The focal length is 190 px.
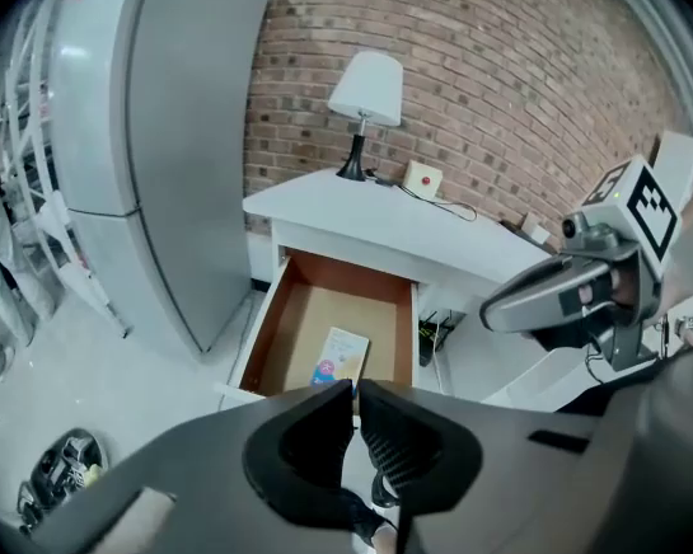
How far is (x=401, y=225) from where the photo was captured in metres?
0.327

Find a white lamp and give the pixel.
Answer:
[366, 98]

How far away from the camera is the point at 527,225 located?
682mm

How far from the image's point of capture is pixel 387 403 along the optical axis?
7.6 centimetres

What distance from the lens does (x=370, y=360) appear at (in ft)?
1.329

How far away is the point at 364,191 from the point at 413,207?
133mm

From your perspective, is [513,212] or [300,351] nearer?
[300,351]

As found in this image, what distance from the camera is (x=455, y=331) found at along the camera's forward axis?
100.1 cm

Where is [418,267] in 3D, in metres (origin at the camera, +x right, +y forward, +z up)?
(0.131, 0.335, 0.018)

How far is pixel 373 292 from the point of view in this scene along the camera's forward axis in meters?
0.480

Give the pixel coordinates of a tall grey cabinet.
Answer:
(158, 128)

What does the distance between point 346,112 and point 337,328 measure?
623 mm

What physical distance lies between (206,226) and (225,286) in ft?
1.056

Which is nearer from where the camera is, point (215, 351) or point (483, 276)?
point (483, 276)

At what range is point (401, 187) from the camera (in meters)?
0.600

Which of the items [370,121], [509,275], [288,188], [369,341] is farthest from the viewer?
[370,121]

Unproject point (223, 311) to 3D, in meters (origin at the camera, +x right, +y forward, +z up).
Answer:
(-0.604, 0.844, -0.166)

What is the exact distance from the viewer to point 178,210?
1.509 ft

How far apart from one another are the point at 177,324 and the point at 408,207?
81.7 cm
